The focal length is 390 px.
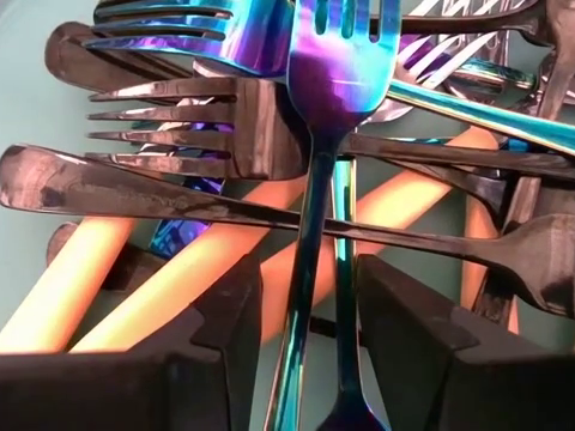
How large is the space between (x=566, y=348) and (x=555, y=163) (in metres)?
0.061

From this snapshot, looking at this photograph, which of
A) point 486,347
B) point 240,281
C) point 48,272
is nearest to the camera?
point 486,347

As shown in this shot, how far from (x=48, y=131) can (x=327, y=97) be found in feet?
0.326

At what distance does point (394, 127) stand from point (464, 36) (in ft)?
0.121

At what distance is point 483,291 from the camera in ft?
0.348

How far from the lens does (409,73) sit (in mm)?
125

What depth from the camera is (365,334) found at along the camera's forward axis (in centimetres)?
9.7

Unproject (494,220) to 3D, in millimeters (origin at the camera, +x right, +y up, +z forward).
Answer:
(57, -1, 111)

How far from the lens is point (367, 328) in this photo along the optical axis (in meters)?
0.096

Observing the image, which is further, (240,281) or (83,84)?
(83,84)

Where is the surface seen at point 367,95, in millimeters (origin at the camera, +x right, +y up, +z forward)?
(19, 28, 93)

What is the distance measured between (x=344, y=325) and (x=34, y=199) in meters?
0.092

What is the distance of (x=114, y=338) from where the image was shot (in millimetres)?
101

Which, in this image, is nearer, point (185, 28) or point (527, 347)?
point (527, 347)

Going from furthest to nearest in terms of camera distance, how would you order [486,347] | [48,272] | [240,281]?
1. [48,272]
2. [240,281]
3. [486,347]

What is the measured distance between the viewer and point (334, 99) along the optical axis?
3.63 inches

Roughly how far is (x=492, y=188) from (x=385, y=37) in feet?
0.167

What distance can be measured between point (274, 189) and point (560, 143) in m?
0.076

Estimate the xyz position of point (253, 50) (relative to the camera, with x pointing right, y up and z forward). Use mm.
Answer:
(-9, 41, 97)

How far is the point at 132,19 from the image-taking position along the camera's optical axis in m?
0.104

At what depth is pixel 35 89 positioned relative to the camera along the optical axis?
131 millimetres

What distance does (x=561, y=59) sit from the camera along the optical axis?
0.112m

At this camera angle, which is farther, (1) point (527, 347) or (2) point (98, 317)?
(2) point (98, 317)
